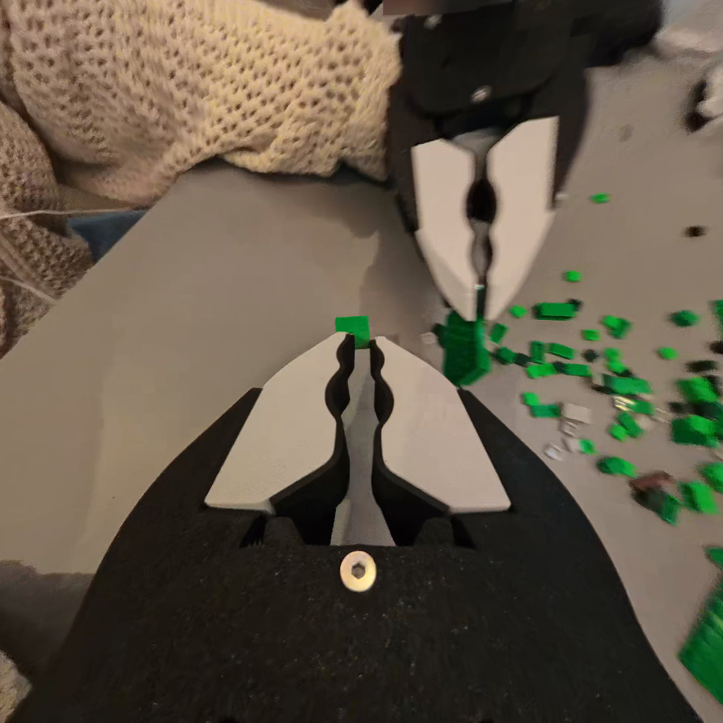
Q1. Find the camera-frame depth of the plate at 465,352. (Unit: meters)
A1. Roughly 0.156 meters from the viewpoint.

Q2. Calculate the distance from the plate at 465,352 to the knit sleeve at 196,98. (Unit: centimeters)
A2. I get 26.6 centimeters.

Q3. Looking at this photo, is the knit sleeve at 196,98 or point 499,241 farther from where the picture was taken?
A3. The more distant is the knit sleeve at 196,98.

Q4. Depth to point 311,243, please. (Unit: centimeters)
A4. Its depth is about 23.5 centimeters.

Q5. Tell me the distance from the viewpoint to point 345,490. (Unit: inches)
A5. Looks like 3.0 inches.

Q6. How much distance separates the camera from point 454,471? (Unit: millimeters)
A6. 70 millimeters, roughly.

